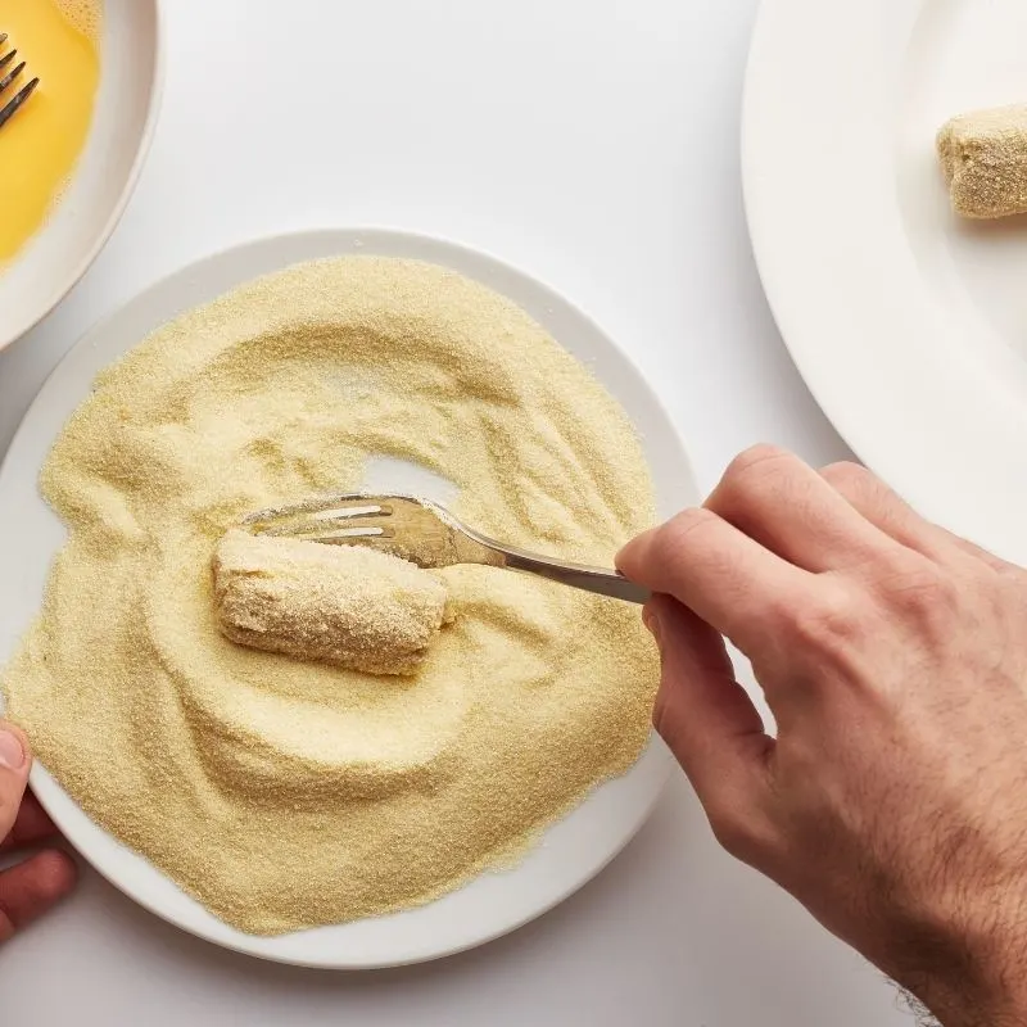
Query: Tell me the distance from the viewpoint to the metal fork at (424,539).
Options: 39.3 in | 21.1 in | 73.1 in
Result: 21.1 in
